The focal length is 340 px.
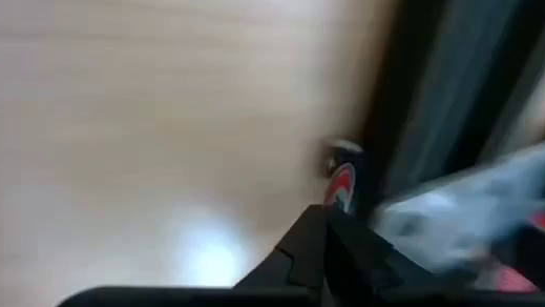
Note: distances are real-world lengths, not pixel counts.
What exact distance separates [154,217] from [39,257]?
0.080 ft

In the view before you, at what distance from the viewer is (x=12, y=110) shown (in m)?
0.060

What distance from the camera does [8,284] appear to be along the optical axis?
2.97 inches

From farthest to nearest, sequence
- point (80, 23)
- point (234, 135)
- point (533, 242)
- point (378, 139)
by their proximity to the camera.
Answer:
point (533, 242), point (378, 139), point (234, 135), point (80, 23)

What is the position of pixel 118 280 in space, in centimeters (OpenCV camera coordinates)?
(-3.8, 3.2, 8.6)

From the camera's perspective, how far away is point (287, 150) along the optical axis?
9.2cm

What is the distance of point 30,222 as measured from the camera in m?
0.071

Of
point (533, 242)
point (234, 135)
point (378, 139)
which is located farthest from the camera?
point (533, 242)

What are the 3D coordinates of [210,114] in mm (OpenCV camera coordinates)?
(-13, -9, 76)

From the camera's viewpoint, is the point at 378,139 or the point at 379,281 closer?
the point at 379,281

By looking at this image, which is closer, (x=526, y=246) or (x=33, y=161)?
(x=33, y=161)

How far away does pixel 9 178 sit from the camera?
65mm

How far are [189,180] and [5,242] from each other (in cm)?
3.8

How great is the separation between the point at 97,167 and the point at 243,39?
40mm

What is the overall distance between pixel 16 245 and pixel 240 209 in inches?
1.93

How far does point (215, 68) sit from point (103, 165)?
31 mm

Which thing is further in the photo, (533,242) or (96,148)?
(533,242)

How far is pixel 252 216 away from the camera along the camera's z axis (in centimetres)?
9.7

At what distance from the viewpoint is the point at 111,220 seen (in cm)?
7.9

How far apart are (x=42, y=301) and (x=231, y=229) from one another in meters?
0.046

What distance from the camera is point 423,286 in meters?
0.056

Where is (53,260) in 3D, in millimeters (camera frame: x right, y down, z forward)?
(-48, 24, 77)

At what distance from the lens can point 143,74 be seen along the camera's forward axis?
65mm
